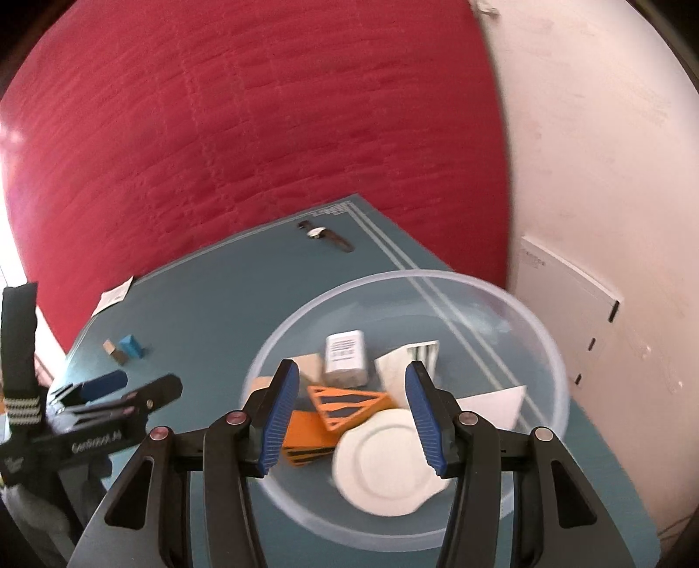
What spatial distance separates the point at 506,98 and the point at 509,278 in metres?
0.62

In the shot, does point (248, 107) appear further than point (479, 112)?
No

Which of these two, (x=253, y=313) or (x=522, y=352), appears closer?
(x=522, y=352)

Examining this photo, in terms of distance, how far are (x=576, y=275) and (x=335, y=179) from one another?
67.6 cm

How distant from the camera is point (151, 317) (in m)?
0.38

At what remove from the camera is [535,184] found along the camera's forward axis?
23.19 inches

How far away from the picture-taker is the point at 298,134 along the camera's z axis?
0.51 m

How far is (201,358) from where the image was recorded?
26.8cm

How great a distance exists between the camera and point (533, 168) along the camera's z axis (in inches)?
22.37

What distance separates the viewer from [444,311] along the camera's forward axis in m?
0.24

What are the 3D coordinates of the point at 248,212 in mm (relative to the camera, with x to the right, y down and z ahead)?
(-235, -195, 576)

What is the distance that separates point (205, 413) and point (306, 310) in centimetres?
13.7

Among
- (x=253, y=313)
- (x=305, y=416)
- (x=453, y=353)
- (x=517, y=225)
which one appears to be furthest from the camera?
(x=517, y=225)

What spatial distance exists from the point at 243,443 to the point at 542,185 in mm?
833

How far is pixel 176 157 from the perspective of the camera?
46.2cm

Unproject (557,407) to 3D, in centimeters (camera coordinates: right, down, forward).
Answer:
(12.1, 6.5, 11.3)

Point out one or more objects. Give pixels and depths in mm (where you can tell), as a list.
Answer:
- clear plastic bowl [503,302]
- round white lid [385,468]: 126 mm
- white charger [345,358]: 197 mm

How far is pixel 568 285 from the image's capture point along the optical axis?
0.57 meters
